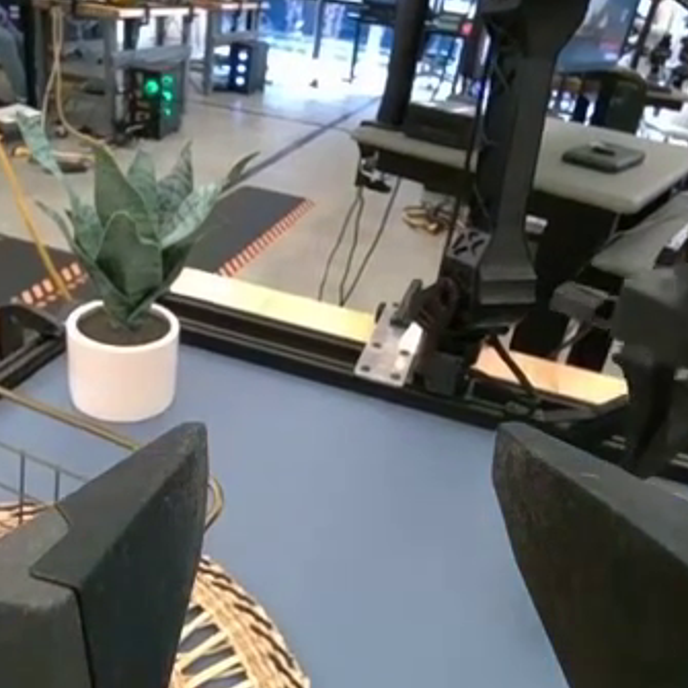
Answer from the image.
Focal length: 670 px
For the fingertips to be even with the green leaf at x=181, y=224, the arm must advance 420 millimeters.
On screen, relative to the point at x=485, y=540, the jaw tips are higher.
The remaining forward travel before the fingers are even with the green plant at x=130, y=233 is 382 millimeters.
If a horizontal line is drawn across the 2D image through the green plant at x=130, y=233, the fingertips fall below it.
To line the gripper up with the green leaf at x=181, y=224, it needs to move 92 millimeters to the left.
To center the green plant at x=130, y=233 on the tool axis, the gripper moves 123 millimeters to the left and 34 millimeters down.
